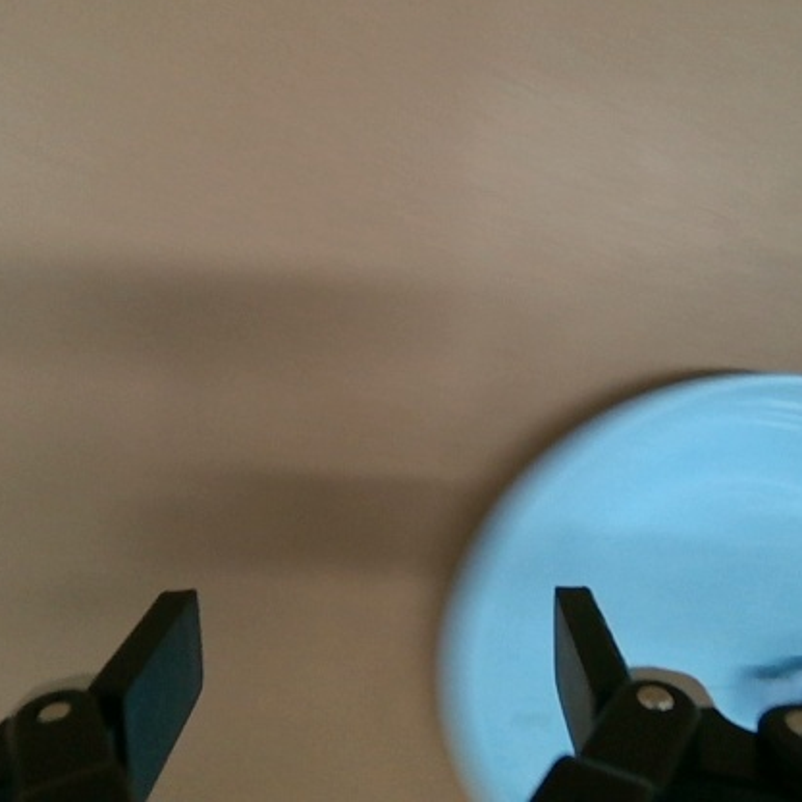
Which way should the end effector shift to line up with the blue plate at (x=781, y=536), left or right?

right

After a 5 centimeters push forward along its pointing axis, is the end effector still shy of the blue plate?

yes

